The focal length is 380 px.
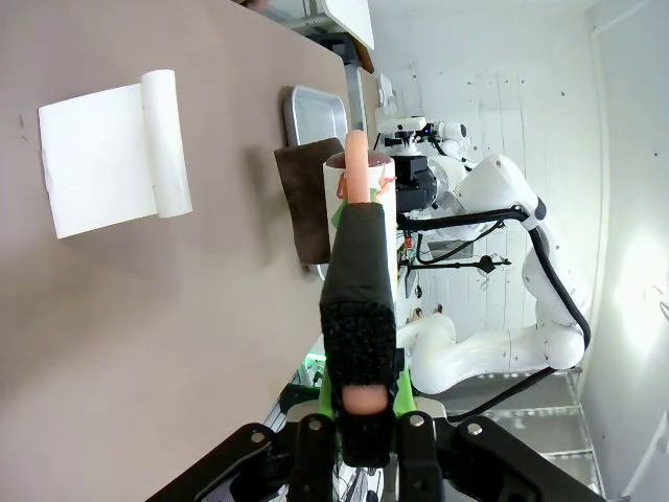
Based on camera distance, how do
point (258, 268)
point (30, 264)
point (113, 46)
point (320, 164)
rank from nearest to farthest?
1. point (30, 264)
2. point (113, 46)
3. point (320, 164)
4. point (258, 268)

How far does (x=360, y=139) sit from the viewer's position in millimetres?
168

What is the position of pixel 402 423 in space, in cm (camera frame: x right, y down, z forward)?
(1.9, 4.7, 10.0)

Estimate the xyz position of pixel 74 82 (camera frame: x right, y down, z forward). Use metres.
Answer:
(-0.215, -0.144, 0.236)

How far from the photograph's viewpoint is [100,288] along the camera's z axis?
27.5cm

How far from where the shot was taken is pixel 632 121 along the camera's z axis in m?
2.165

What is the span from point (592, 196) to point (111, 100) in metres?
3.873

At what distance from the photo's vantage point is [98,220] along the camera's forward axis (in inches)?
9.61

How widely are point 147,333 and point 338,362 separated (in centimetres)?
29.3

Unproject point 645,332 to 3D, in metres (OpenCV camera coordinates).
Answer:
(2.305, 0.561, 2.104)

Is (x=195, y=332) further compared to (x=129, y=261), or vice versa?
(x=195, y=332)

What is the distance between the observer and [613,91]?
2410 mm

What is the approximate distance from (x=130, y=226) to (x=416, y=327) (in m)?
0.806

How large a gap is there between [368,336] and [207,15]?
0.479m

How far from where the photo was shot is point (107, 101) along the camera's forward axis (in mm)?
229

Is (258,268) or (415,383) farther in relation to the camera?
(415,383)

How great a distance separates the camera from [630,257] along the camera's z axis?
7.961 ft

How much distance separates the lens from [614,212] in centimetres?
272.6

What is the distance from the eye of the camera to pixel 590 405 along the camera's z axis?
9.734ft

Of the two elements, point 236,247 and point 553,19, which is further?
point 553,19

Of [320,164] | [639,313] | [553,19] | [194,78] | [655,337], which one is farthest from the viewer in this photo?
[553,19]

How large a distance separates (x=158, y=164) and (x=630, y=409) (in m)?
3.341

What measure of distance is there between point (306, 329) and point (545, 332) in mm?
567
